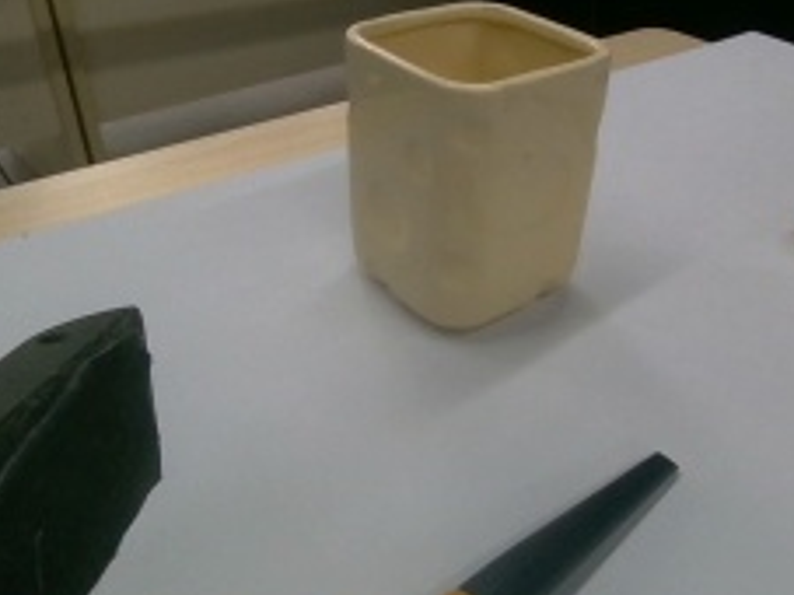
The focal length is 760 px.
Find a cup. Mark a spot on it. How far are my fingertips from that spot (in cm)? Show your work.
Where the fingertips would meet: pixel (507, 327), depth ≈ 11.2 cm
Cup: pixel (428, 204), depth ≈ 27.6 cm
Forward = object depth − fingertip depth = 27.6 − 11.2 = 16.4 cm
Right of the fingertips ≈ -1.3 cm
Down from the fingertips ≈ -3.5 cm
Distance = √(forward² + right² + down²) = √(16.4² + (-1.3)² + (-3.5)²) = 16.8 cm
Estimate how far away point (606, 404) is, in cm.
28.4
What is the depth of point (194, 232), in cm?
36.9
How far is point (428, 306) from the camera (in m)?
0.30
